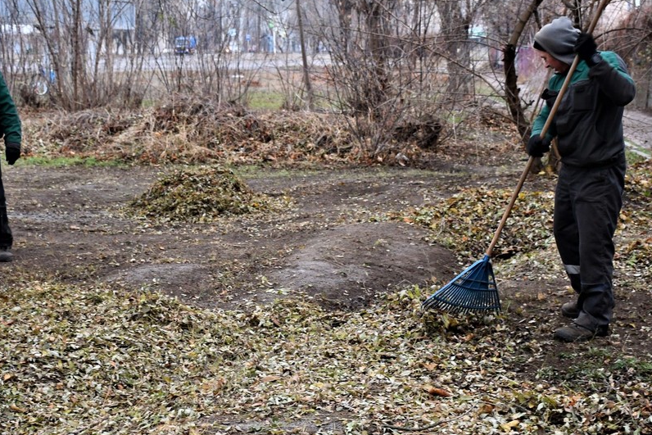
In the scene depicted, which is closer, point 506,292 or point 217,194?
point 506,292

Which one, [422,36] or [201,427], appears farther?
[422,36]

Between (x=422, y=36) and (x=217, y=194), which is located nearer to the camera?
(x=217, y=194)

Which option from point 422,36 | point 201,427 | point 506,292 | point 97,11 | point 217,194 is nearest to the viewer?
point 201,427

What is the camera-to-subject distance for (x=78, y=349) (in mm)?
5086

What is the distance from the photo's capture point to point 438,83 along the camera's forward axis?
42.3ft

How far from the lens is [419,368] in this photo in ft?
16.5

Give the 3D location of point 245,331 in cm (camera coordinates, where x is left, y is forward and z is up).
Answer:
(56, 570, -78)

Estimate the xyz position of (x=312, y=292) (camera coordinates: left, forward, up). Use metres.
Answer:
(0.10, 6.39, -0.58)

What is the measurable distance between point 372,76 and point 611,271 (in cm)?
864

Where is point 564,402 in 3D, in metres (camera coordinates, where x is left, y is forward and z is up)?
(-1.22, 4.36, -0.95)

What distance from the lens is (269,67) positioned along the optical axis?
16.6 metres

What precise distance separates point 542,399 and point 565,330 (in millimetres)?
841

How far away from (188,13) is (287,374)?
40.0 ft

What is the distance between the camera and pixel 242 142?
48.3ft

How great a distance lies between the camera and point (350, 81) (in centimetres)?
1353

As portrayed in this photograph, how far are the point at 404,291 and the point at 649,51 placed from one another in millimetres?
12720

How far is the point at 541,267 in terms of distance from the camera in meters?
6.65

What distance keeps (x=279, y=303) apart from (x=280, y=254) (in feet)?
4.75

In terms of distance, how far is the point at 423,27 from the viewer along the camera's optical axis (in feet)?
42.5

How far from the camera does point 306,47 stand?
17158mm

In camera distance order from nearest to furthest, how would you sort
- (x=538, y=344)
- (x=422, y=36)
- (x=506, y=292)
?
(x=538, y=344), (x=506, y=292), (x=422, y=36)

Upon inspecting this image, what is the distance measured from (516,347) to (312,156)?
909 centimetres
